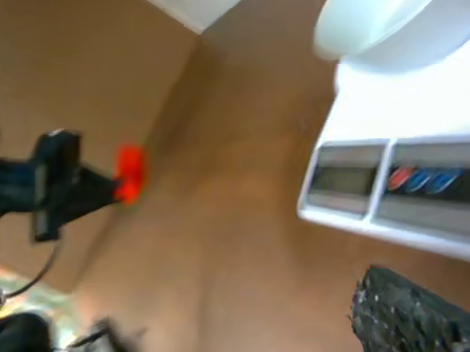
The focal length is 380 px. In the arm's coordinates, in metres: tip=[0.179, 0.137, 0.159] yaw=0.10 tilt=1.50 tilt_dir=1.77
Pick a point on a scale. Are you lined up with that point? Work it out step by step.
Scale: pixel (420, 173)
Spot straight below the gripper: below the picture
Gap right in the picture ~ 0.036 m
Gap up in the picture ~ 0.124 m
Picture right, in the arm's axes = (cos(yaw), sin(yaw)) = (cos(0.10), sin(0.10)) = (0.995, 0.100)
Picture up, in the arm's axes = (-sin(yaw), cos(yaw)) = (-0.100, 0.995)
Move = gap right * picture right + gap up * picture up = 0.036 * (0.995, 0.100) + 0.124 * (-0.100, 0.995) = (0.023, 0.127) m
Target = tip + move = (0.179, 0.137) + (0.023, 0.127) = (0.202, 0.264) m
Length of the move = sqrt(0.023**2 + 0.127**2) = 0.129 m
Lined up (within 0.02 m)? 0.129 >= 0.02, so no
